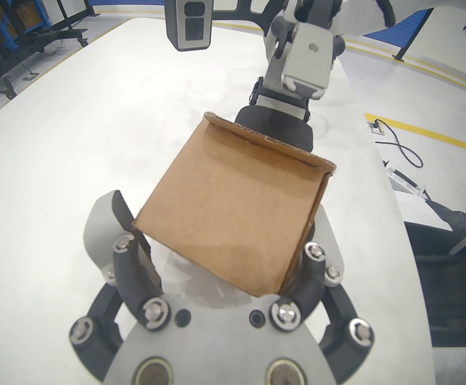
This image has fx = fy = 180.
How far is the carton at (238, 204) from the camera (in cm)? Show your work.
Real size: about 8.6 cm
Edges: (165, 172), (306, 235)
Size in the image = sqrt((306 - 165)^2 + (235 - 172)^2) = 154 px
Distance = focal length * real size / size in the image = 180 * 8.6 / 154 = 10.1 cm
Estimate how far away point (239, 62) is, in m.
0.359
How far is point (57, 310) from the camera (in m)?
0.126
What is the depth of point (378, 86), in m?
1.644
